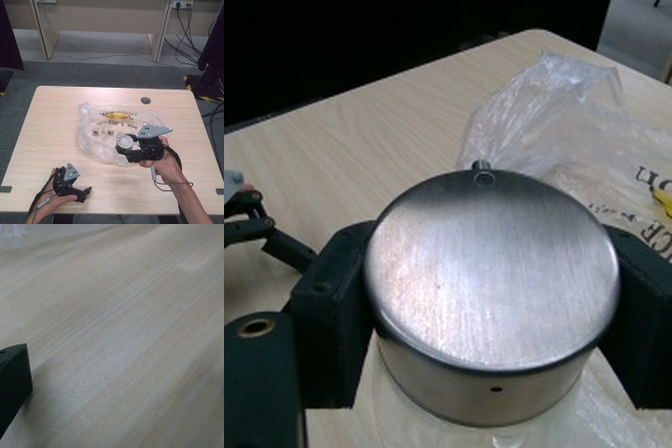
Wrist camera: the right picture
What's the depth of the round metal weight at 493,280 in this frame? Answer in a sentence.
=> The camera is separated from the round metal weight at 493,280 by 2.9 in.
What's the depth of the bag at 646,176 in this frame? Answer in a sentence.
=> The camera is separated from the bag at 646,176 by 12.9 in.
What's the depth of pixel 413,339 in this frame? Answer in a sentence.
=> The camera is separated from pixel 413,339 by 2.6 in.
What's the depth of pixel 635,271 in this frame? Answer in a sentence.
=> The camera is separated from pixel 635,271 by 3.0 in.
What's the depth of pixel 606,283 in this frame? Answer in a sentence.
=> The camera is separated from pixel 606,283 by 2.9 in.
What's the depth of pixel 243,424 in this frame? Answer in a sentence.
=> The camera is separated from pixel 243,424 by 1.9 in.
